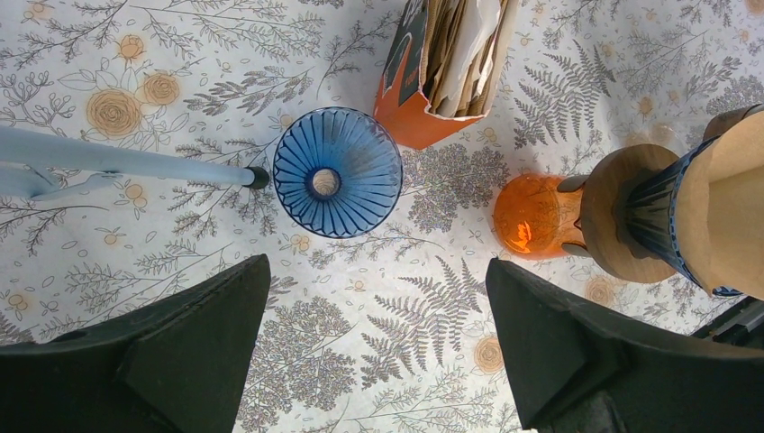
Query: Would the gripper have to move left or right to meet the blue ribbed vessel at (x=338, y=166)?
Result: Left.
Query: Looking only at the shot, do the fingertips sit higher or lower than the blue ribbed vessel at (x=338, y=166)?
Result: Lower.
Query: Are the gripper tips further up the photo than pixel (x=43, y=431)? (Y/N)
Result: Y.
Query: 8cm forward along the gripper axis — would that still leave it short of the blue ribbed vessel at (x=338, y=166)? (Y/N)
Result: Y.
